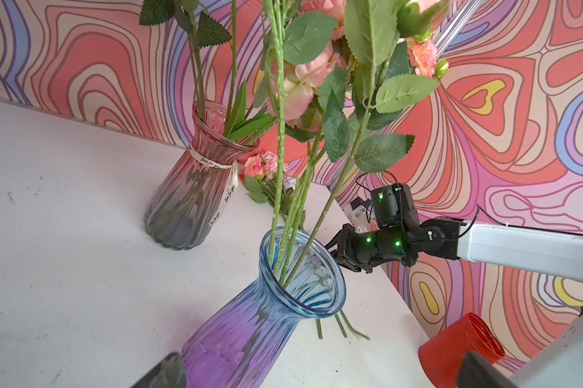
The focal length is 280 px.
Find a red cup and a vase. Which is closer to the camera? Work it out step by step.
Red cup: at (467, 336), depth ≈ 60.4 cm
Vase: at (231, 351), depth ≈ 29.4 cm
Depths: 29.4 < 60.4
Closer: vase
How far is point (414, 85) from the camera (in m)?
0.208
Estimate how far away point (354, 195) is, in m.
1.058
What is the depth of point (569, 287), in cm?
63.2
